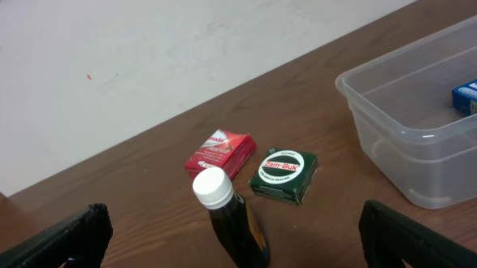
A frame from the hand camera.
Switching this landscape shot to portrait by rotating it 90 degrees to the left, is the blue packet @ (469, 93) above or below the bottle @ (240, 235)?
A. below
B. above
B
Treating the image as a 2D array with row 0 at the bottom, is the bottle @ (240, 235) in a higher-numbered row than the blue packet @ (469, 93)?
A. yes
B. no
B
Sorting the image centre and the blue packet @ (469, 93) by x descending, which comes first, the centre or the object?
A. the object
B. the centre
A
